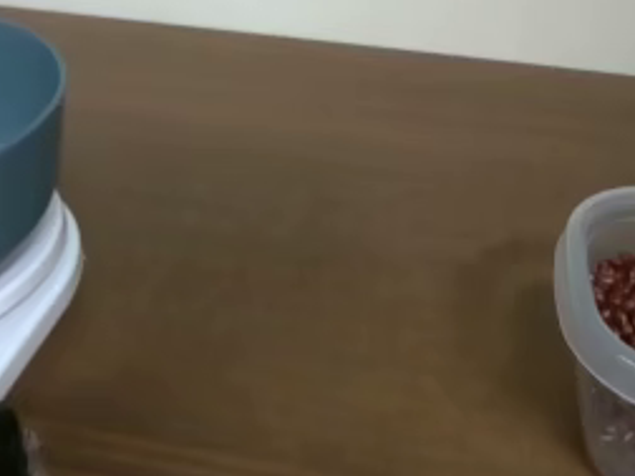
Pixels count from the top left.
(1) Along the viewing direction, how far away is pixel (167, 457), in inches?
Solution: It's about 12.3 inches away.
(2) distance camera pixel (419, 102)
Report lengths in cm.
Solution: 54.6 centimeters from the camera.
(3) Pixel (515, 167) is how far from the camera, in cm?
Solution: About 47.6 centimeters.
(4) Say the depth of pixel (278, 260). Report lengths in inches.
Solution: 15.9 inches from the camera.
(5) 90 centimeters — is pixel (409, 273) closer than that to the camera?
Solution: Yes
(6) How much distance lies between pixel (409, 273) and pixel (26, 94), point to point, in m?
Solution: Just about 0.188 meters.
